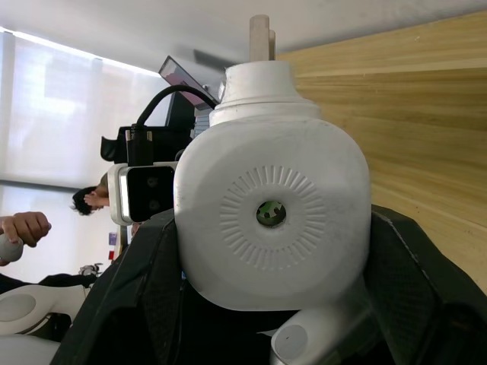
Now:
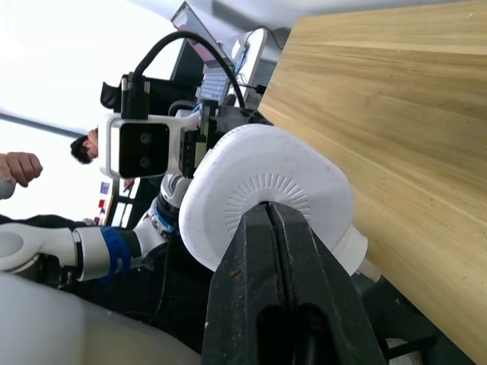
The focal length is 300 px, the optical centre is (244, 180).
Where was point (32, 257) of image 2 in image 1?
[44, 317]
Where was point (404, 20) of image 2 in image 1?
[364, 48]
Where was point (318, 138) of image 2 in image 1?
hidden
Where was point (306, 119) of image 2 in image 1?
hidden
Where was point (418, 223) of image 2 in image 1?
hidden
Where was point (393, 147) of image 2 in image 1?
[374, 163]
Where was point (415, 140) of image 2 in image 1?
[392, 153]
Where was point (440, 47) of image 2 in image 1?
[399, 68]
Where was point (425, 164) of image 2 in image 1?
[405, 175]
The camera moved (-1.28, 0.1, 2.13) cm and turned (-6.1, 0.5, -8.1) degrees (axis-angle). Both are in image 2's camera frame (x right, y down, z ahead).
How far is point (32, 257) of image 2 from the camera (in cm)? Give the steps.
Same point in image 1: (44, 317)
Lens distortion: small
Corrected for the turn = (44, 317) rotated by (6.1, -0.5, 8.1) degrees = (33, 253)
Parallax in y = 253 − 257 = -4 px, too small to triangulate
Depth ≈ 31.1 cm
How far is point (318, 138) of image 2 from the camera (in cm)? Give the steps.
Same point in image 1: hidden, so can't triangulate
Depth ≈ 51.4 cm
